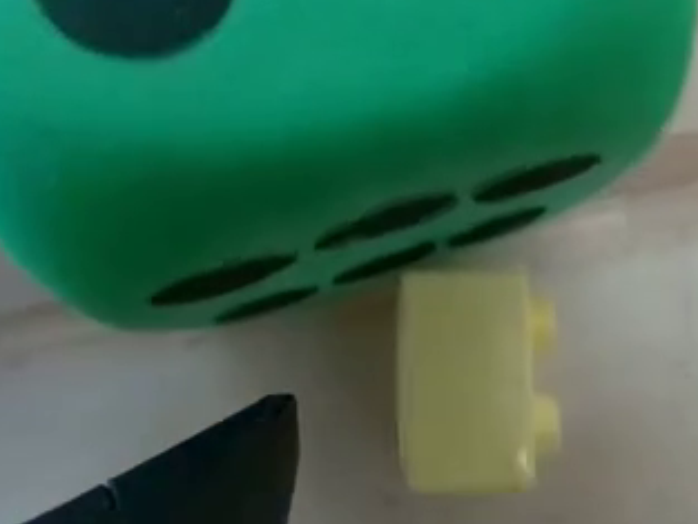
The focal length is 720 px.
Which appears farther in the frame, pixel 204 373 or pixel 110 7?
pixel 204 373

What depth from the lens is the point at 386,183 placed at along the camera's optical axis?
0.070 metres

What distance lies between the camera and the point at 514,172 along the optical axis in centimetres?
7.9

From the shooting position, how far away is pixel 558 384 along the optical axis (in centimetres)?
13.4

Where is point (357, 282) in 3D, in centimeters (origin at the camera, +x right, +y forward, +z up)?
(0.2, 12.5, -0.3)

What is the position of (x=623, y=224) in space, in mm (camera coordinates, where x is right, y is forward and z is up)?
(55, 138, 8)

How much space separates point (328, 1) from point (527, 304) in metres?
0.059

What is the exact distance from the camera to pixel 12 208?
69 mm

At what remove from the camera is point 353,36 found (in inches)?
2.46

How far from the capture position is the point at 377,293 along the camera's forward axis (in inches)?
5.47

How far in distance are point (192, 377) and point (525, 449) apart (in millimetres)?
65

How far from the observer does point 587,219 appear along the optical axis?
0.455ft

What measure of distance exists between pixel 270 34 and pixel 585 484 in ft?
0.343

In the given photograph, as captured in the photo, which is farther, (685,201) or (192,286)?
(685,201)

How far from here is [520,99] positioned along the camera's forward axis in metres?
0.065

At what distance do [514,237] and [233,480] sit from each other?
7.7 cm

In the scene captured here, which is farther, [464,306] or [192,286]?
[464,306]

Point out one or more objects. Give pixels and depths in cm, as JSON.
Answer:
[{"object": "small yellow brick", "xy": [471, 386], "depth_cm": 10.4}]
